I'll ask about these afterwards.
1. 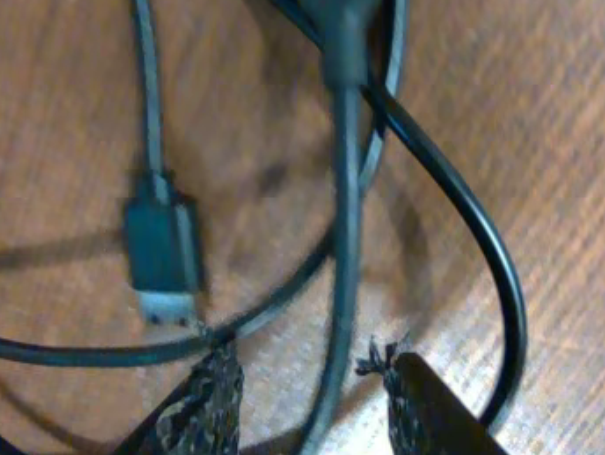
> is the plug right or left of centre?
left
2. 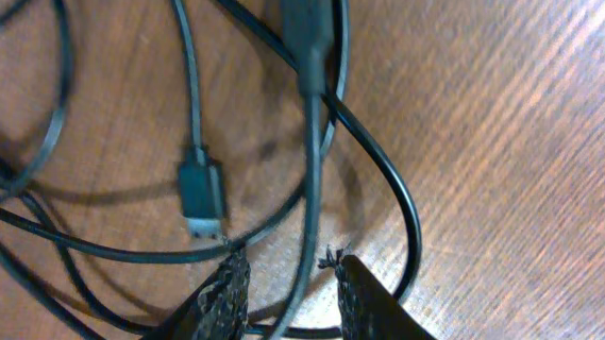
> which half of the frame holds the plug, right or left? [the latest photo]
left
